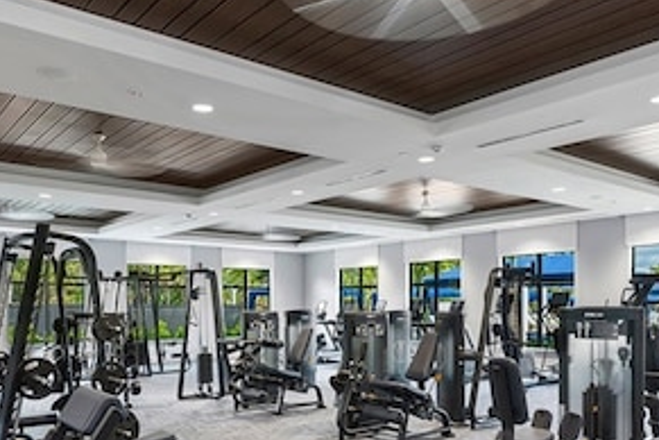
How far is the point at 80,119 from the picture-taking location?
5538 millimetres

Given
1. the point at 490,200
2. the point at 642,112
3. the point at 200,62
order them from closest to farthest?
1. the point at 200,62
2. the point at 642,112
3. the point at 490,200

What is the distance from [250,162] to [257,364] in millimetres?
2721

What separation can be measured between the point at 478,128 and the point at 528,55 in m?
0.92

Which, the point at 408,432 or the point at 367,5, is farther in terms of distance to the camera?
the point at 408,432

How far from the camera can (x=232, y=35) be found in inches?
152

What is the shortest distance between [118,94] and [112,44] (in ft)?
2.41

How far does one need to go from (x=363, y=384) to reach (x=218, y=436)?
63.1 inches

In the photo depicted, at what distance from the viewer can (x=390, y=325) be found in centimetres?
837

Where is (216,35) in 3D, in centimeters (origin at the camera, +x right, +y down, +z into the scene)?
(-67, -106, 384)

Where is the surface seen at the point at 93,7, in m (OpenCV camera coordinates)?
(-1.24, -1.09, 3.45)

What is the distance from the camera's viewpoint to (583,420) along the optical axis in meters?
5.17

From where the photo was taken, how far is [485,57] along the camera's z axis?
434cm

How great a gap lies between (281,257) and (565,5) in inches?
556

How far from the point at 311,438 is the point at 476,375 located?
187 cm

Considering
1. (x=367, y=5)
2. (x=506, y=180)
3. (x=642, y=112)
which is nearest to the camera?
(x=367, y=5)

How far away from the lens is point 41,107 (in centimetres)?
526

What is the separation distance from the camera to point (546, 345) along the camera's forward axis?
11.3m

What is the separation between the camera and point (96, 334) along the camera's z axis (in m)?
5.17

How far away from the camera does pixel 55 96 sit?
4242mm

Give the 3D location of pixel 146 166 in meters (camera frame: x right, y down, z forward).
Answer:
(-2.15, -0.59, 7.52)

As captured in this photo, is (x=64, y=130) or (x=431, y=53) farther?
(x=64, y=130)
